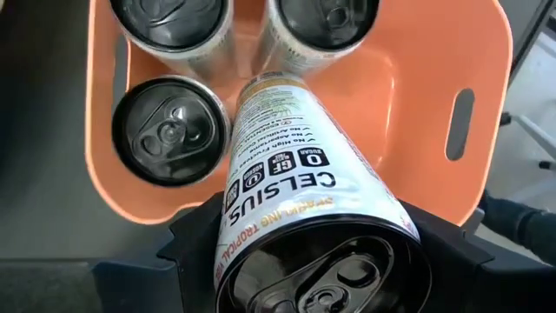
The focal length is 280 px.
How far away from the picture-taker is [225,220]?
7.7cm

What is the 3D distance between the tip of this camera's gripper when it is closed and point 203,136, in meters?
0.065

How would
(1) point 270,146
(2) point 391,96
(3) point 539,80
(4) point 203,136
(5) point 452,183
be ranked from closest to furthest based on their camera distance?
(1) point 270,146 → (4) point 203,136 → (5) point 452,183 → (2) point 391,96 → (3) point 539,80

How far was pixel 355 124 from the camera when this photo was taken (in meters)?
0.309

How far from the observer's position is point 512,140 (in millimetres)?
1286

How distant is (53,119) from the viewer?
267 millimetres

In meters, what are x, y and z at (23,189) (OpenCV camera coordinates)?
(-0.251, 0.030, 0.272)

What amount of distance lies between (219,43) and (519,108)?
1591mm

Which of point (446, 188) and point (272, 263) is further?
point (446, 188)

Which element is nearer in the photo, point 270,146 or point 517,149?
point 270,146

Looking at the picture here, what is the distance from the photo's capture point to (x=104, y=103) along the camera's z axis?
180 millimetres

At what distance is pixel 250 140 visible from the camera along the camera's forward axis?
0.323ft

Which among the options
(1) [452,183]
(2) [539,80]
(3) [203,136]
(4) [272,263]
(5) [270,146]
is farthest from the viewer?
(2) [539,80]

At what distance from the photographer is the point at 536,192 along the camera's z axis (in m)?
1.347

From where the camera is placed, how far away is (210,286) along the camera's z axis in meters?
0.079

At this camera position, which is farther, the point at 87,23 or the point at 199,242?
the point at 87,23

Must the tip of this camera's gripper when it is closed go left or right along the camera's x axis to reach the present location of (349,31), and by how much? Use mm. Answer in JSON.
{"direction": "right", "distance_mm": 24}

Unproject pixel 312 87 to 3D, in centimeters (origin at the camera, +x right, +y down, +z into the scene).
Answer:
(3.3, -7.5, 29.5)

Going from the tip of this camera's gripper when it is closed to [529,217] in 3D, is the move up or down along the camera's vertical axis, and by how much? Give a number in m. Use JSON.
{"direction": "down", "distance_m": 0.178}

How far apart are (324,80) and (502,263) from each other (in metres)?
0.261

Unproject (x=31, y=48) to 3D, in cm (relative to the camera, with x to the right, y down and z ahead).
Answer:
(-22.8, -10.2, 25.5)

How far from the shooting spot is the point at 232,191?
0.083 meters

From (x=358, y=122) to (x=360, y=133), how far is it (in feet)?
0.042

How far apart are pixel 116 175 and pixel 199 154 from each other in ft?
0.279

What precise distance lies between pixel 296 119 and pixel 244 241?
2.07 inches

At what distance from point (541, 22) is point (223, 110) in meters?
0.409

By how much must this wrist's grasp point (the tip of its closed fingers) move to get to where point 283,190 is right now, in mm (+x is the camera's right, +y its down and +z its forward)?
(-9, -11, -41)
